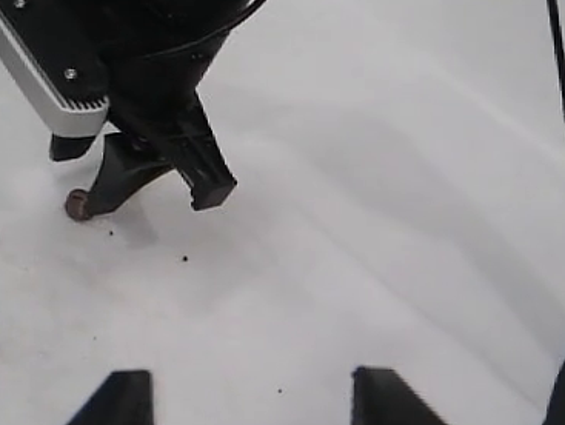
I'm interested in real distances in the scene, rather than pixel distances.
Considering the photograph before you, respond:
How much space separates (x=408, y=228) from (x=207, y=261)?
0.626 ft

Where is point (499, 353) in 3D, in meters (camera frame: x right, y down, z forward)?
(0.149, 0.097, 0.533)

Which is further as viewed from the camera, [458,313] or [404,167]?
[404,167]

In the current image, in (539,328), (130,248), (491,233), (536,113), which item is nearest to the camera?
(130,248)

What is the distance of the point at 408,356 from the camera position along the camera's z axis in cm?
49.2

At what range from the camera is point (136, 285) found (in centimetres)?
43.9

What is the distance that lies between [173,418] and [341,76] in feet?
1.45

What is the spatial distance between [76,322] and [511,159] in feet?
1.64

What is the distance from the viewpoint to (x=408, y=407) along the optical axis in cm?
10.1

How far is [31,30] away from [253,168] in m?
0.27

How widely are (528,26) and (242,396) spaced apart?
0.55m

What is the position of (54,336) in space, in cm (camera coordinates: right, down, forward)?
(-11.9, 6.5, 39.0)

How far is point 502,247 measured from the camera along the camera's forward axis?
63.6 centimetres

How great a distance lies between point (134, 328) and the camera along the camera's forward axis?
41.5 centimetres

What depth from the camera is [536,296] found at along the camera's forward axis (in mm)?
604

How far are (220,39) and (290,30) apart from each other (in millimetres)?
436

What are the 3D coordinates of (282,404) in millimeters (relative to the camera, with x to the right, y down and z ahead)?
(0, 106, 421)

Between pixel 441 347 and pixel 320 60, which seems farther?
pixel 320 60

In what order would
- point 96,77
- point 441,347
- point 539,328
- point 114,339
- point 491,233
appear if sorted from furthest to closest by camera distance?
point 491,233 → point 539,328 → point 441,347 → point 114,339 → point 96,77

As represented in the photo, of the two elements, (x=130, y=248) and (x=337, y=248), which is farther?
(x=337, y=248)

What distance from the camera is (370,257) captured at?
21.71 inches

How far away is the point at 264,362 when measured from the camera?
1.436 feet

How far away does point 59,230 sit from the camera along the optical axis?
445 millimetres
